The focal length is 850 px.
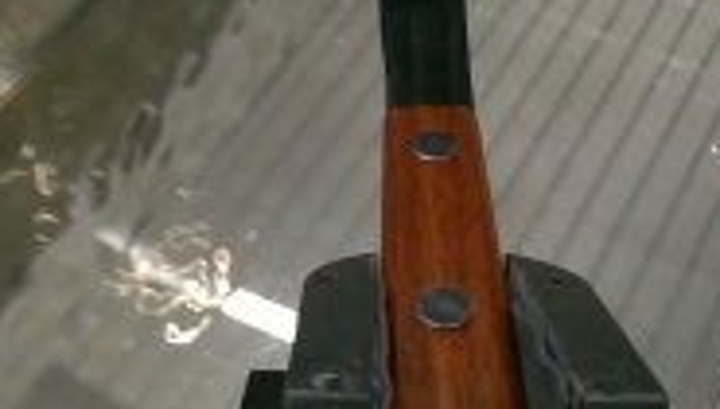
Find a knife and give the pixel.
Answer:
(426, 185)

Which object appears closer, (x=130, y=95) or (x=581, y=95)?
(x=130, y=95)

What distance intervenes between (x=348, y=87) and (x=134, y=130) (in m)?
0.071

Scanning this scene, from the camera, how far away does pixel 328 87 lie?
0.253m

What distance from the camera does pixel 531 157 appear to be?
9.28 inches

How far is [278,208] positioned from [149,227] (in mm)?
35

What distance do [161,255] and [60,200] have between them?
0.133ft

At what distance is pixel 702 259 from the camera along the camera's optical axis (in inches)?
8.52

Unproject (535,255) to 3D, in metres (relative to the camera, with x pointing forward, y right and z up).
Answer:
(0.220, 0.046, -0.013)

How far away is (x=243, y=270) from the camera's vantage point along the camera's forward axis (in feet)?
0.730

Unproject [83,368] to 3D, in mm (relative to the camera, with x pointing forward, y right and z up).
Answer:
(211, -70, -42)

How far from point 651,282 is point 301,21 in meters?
0.128

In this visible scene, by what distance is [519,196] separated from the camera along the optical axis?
0.754 feet

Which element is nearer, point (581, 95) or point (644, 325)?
point (644, 325)

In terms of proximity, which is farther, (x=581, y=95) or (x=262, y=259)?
(x=581, y=95)

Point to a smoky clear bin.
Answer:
(702, 122)

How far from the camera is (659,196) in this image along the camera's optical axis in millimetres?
227

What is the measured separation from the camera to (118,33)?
7.33 inches

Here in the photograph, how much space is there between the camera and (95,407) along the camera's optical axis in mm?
206
